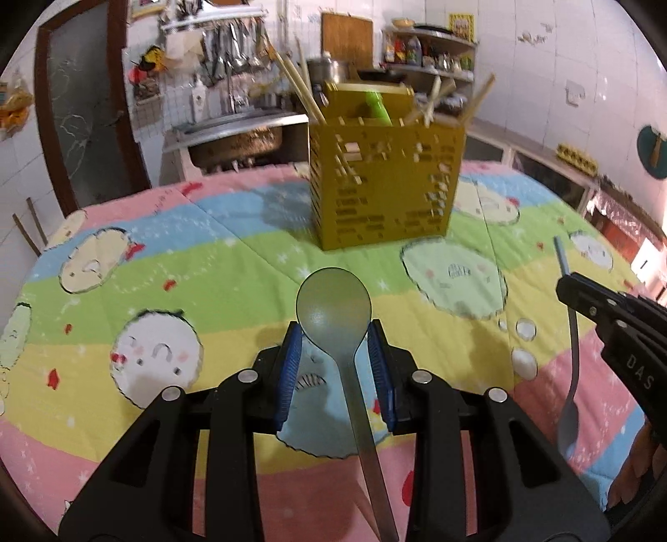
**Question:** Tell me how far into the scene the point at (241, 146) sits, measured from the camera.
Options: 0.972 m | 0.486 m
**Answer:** 0.972 m

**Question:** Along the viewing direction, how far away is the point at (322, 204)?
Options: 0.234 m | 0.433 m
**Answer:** 0.234 m

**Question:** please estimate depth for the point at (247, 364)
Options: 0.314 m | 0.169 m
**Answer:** 0.169 m

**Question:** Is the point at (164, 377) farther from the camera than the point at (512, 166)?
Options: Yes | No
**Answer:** No

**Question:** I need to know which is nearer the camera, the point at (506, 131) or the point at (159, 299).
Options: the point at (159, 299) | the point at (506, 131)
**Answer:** the point at (159, 299)

